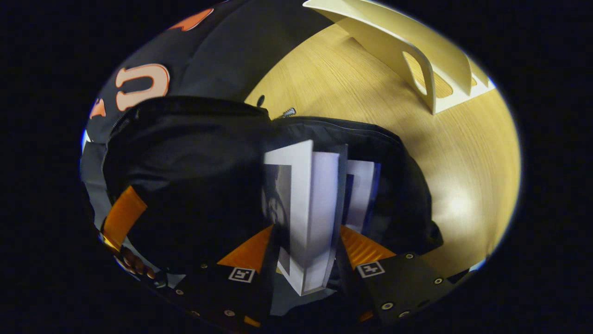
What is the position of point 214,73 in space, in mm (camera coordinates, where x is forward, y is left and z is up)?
(365, 301, 402)

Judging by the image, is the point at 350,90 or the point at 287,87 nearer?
the point at 350,90

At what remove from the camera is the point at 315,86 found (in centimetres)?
28.4

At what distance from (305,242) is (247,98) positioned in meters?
0.69

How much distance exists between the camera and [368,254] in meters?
0.07

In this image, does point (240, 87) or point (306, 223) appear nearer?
point (306, 223)

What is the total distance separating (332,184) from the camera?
0.304 feet

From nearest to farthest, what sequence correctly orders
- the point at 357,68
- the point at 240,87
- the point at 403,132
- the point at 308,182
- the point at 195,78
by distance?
the point at 308,182 → the point at 403,132 → the point at 357,68 → the point at 195,78 → the point at 240,87

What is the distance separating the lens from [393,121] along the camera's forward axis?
171mm

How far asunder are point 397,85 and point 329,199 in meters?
0.23

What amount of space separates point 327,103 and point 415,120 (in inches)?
6.74

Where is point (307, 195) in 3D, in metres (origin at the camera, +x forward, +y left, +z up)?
(0.088, -0.006, -0.017)

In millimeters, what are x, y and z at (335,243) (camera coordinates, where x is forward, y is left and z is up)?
(101, -30, -64)

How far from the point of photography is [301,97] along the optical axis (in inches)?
12.46

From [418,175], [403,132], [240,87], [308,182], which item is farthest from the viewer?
[240,87]

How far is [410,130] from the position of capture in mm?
153

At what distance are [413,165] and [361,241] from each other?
12.7cm

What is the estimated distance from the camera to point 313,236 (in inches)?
3.65

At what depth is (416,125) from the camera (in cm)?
14.4

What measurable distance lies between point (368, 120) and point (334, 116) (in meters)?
0.07

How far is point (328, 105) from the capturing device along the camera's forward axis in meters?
0.26

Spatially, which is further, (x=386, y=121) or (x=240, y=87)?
(x=240, y=87)

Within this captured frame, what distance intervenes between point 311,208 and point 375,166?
10.6 centimetres
